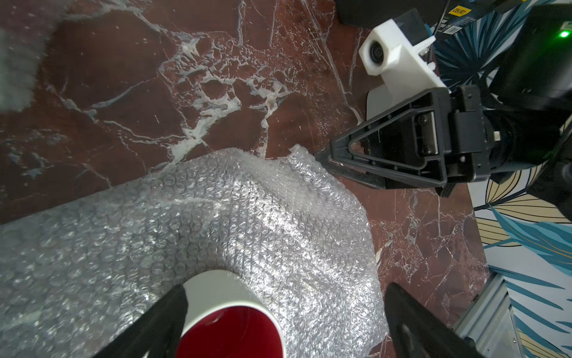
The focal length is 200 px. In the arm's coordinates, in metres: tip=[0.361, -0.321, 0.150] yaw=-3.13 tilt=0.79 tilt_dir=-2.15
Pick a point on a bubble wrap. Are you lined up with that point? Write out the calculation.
Bubble wrap: at (267, 220)
Spot straight below the gripper: (224, 249)
Error right in the image ≈ 0.046 m
Error up in the image ≈ 0.026 m
Image right, in the arm's axes = (cos(yaw), sin(yaw)) = (cos(-3.13), sin(-3.13)) = (-1.000, -0.012)
Image up, in the arm's axes = (-sin(yaw), cos(yaw)) = (0.012, -1.000)
Move = error right × image right + error up × image up = 0.046 × (-1.000, -0.012) + 0.026 × (0.012, -1.000) = (-0.046, -0.027) m
Goal = tip + move = (0.361, -0.321) + (-0.046, -0.027) = (0.315, -0.348) m
Distance to move = √((-0.046)² + (-0.027)²) = 0.053 m
Lined up (within 0.02 m)? 0.053 ≥ 0.02, so no
